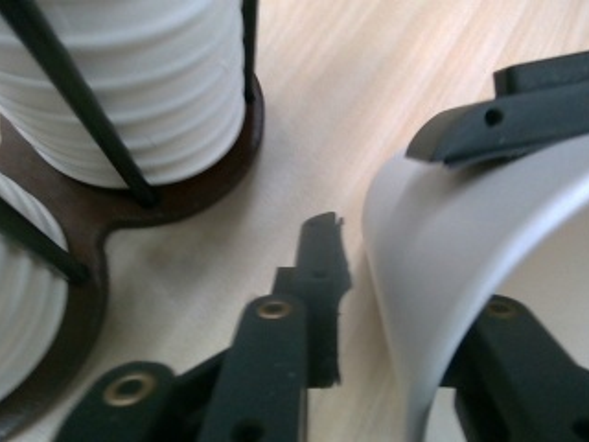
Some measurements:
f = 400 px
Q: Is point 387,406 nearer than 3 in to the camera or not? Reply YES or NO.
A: NO
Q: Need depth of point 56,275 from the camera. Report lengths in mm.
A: about 137 mm
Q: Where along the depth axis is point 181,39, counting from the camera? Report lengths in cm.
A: about 10.7 cm
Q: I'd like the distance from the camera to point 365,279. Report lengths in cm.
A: about 17.2 cm
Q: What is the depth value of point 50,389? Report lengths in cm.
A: about 13.8 cm
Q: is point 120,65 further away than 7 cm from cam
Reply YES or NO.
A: YES
